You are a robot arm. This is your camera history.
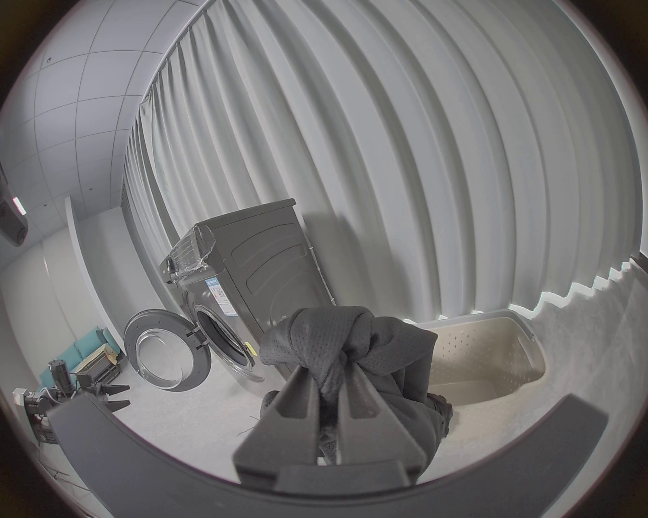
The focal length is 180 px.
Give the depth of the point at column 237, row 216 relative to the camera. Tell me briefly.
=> Roughly 0.437m from the viewpoint.
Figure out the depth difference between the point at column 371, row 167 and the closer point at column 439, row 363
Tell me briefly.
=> Looks like 0.193m.
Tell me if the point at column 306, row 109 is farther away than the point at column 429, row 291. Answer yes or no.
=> No
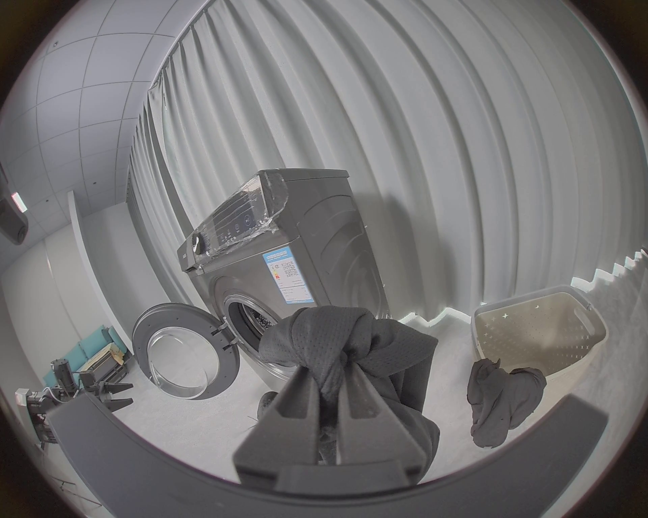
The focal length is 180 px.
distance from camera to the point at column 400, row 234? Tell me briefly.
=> I'd estimate 0.763m.
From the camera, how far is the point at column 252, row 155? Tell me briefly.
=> It's roughly 0.834m from the lens.
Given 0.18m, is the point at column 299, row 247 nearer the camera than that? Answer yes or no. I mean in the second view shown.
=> No
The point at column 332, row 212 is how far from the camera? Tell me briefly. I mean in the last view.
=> I'd estimate 0.417m.
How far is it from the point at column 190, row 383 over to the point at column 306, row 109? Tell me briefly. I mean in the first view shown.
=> It comes to 1.404m.
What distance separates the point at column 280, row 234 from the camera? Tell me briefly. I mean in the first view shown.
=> The point at column 280, row 234 sits about 0.569m away.
